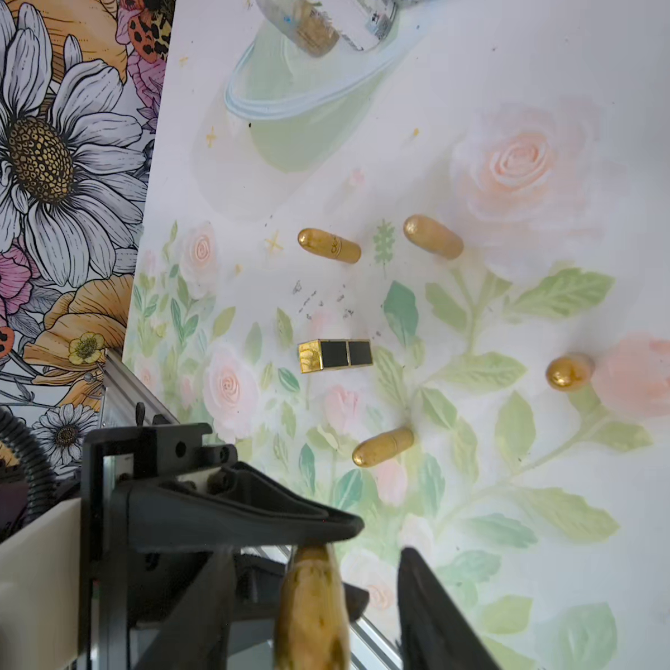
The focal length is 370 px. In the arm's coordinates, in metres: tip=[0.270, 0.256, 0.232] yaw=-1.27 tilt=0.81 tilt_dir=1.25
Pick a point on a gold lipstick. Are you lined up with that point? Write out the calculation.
Gold lipstick: pixel (312, 604)
Where the gripper would land if lowered vertically: (524, 419)
Gap right in the image ≈ -0.003 m
Gap up in the image ≈ -0.013 m
Image right, in the arm's axes = (cos(yaw), sin(yaw)) = (cos(-1.27), sin(-1.27)) = (0.296, -0.955)
Image up, in the arm's axes = (-sin(yaw), cos(yaw)) = (0.955, 0.296)
Move = gap right × image right + gap up × image up = -0.003 × (0.296, -0.955) + (-0.013) × (0.955, 0.296) = (-0.013, -0.001) m
Target = tip + move = (0.270, 0.256) + (-0.013, -0.001) = (0.257, 0.255) m
Length of the move = √((-0.013)² + (-0.001)²) = 0.013 m
Lined up (within 0.02 m)? 0.013 < 0.02, so yes
